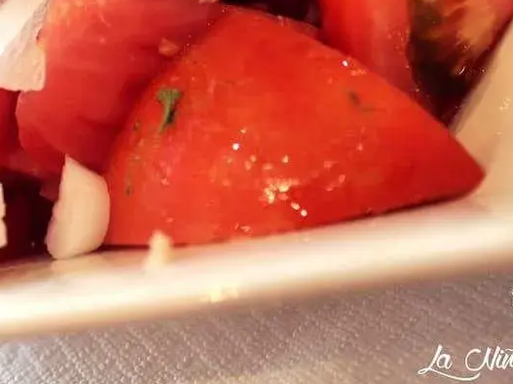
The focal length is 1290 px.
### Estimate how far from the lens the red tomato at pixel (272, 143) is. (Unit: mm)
199

